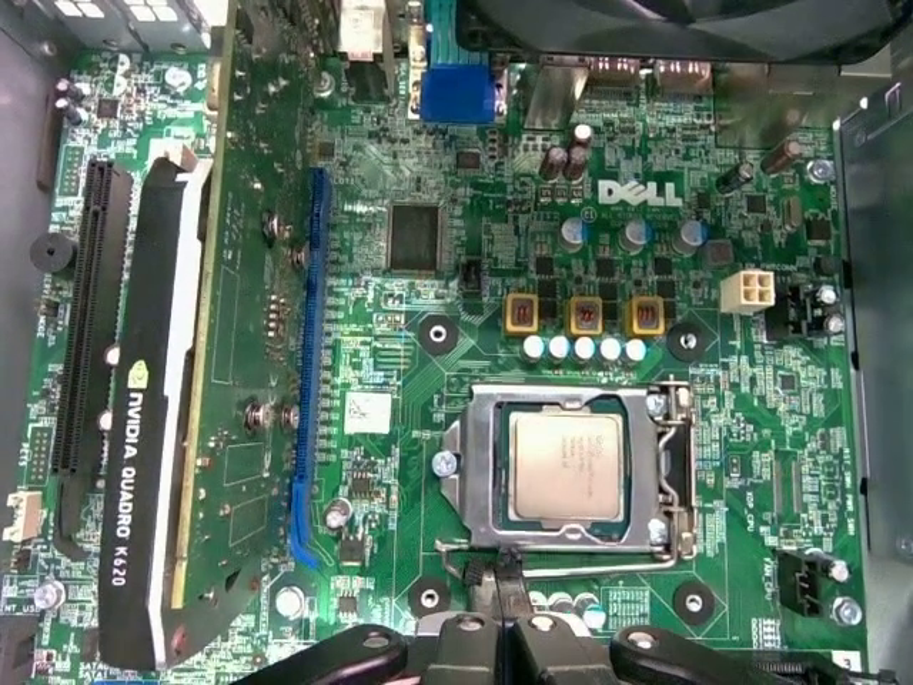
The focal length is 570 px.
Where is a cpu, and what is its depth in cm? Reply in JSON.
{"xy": [565, 467], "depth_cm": 15.9}
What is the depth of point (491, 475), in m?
0.160
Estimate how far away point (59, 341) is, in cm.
16.5
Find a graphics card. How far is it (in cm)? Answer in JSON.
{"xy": [157, 428], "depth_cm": 9.4}
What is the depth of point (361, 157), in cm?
17.6
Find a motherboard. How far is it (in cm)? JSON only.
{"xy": [428, 173], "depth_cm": 17.6}
